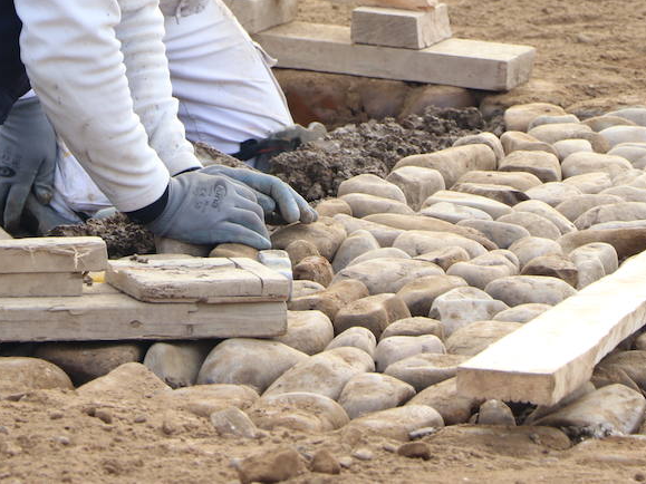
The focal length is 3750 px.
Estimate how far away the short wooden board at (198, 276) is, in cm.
648.4
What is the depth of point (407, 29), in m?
9.898
